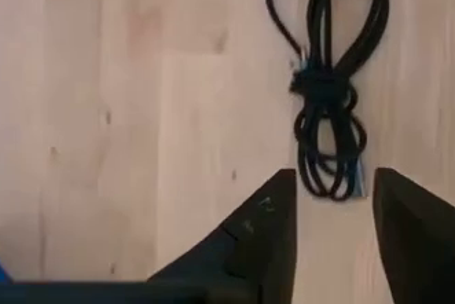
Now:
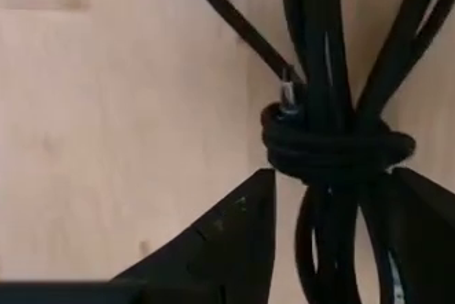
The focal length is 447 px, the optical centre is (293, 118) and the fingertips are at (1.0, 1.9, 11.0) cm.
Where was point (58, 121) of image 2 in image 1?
[202, 111]
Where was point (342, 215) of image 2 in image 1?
[319, 120]
